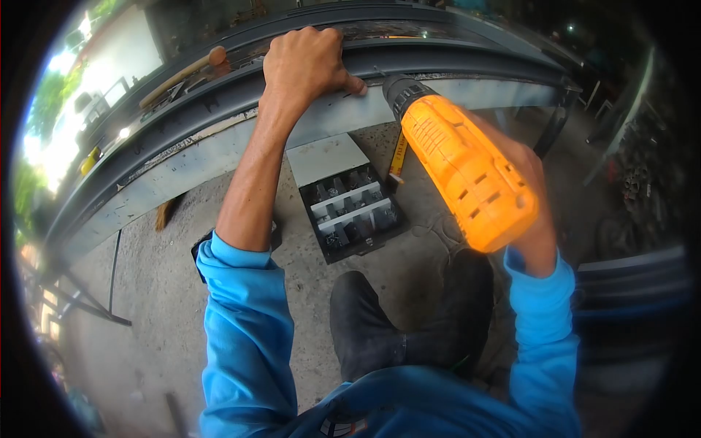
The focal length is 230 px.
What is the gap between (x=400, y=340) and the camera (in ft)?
1.571

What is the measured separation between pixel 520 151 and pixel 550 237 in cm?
7.5

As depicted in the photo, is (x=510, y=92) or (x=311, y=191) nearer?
(x=510, y=92)

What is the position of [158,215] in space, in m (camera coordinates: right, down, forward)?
(-1.437, -0.002, 1.136)

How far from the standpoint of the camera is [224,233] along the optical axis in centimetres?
20.8

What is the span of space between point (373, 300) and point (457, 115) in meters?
0.555

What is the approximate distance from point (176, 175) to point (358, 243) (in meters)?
0.751

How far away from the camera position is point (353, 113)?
29.9 cm

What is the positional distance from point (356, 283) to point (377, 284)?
0.299 metres

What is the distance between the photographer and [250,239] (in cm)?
21.7

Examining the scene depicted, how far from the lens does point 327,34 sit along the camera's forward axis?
0.166 m

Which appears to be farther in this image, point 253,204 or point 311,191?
point 311,191

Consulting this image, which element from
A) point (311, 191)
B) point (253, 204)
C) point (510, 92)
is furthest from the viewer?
point (311, 191)

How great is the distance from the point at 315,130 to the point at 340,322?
18.85 inches

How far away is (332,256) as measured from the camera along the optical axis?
890 millimetres

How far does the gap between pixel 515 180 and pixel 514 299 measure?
0.207 metres

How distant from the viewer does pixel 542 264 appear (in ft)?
0.462

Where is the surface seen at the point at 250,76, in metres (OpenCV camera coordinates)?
(-0.131, -0.170, 0.212)

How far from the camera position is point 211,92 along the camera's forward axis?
0.200m

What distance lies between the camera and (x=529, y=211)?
90mm

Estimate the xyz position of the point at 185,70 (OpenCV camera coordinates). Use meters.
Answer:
(-0.462, -0.391, 0.365)

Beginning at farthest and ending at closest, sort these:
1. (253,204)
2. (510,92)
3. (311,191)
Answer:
(311,191) → (510,92) → (253,204)
